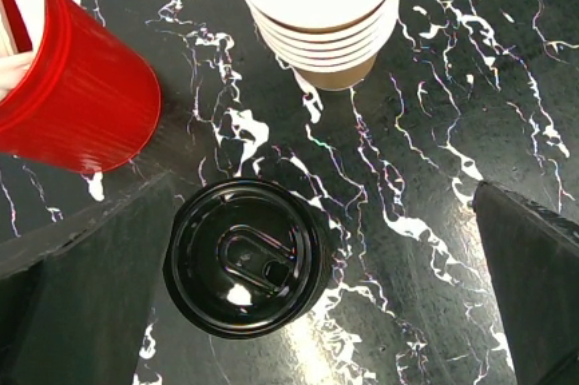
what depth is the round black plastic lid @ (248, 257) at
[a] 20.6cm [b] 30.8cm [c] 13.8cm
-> b
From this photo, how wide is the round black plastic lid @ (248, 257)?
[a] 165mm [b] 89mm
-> b
